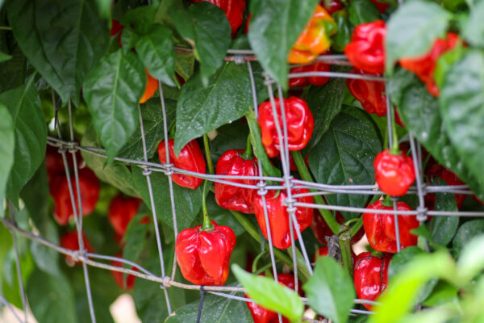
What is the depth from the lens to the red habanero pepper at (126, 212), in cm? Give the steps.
Edge pixels: (139, 198), (117, 234)
True size across the line of sight ≈ 4.2 cm
Size in pixels = √((139 − 117)² + (234 − 198)²) = 42 px
Focal length ≈ 1500 px
Depth = focal length × true size ÷ size in pixels = 1500 × 4.2 ÷ 42 = 150.0 cm
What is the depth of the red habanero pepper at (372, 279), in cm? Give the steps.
Edge pixels: (372, 252), (372, 300)
True size across the line of sight ≈ 3.8 cm
Size in pixels = 300 − 252 = 48 px
Depth = focal length × true size ÷ size in pixels = 1500 × 3.8 ÷ 48 = 118.8 cm
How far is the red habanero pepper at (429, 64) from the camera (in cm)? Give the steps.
Edge pixels: (458, 36), (419, 78)
True size across the line of sight ≈ 4.1 cm
Size in pixels = √((458 − 419)² + (78 − 36)²) = 57 px
Depth = focal length × true size ÷ size in pixels = 1500 × 4.1 ÷ 57 = 107.9 cm
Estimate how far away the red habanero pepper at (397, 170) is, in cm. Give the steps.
Edge pixels: (389, 149), (389, 195)
True size across the line of sight ≈ 3.4 cm
Size in pixels = 195 − 149 = 46 px
Depth = focal length × true size ÷ size in pixels = 1500 × 3.4 ÷ 46 = 110.9 cm
